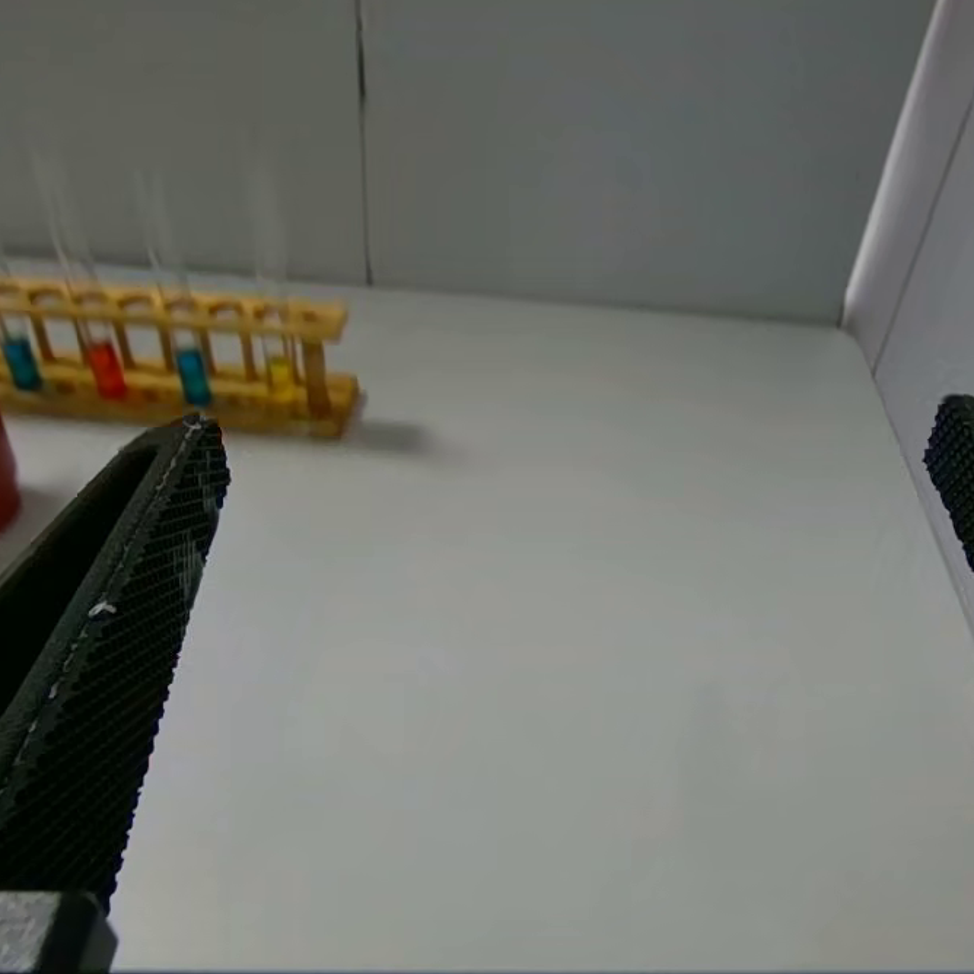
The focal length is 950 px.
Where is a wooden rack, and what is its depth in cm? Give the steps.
Location: (305, 406)
Endpoints: (114, 421), (125, 286)
Apparent span = sqrt((125 - 114)^2 + (421 - 286)^2) = 135 px
True span: about 9.4 cm
Distance from the camera = focal length * true span / apparent span = 950 * 9.4 / 135 = 66.1 cm
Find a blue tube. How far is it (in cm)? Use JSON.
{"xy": [21, 357], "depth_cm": 63.4}
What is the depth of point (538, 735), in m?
0.474
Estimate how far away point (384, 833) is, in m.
0.427
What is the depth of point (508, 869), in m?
0.416
